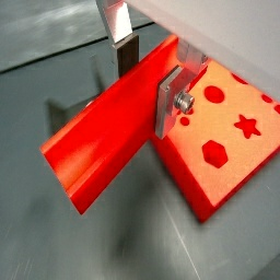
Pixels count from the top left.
Which is nearest the camera out of the spot at (38, 54) and the bar seen at (98, 148)? -> The bar seen at (98, 148)
Which is nearest the camera out of the spot at (172, 219) and the spot at (51, 120)? -> The spot at (172, 219)
Which is nearest the camera out of the spot at (206, 258) and the spot at (139, 160)? -> The spot at (206, 258)
Which is nearest the camera out of the spot at (38, 94) and the spot at (51, 34)? -> The spot at (38, 94)
Distance between the spot at (51, 34) and the bar seen at (98, 148) please -> Approximately 42.7cm
How far would I have to move to get from the spot at (139, 160) to the spot at (51, 120) in a straight line? -> Approximately 16.0cm
What's the distance between the spot at (172, 219) and the spot at (38, 94)? -> Approximately 34.2cm
